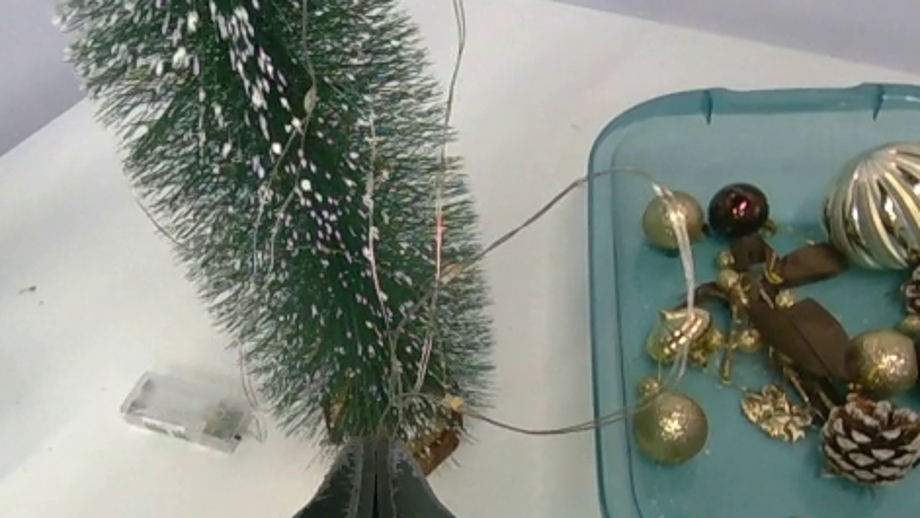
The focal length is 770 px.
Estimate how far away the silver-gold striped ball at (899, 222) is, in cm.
45.0
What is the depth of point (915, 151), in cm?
44.0
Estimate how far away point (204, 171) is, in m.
0.230
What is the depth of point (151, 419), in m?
0.483
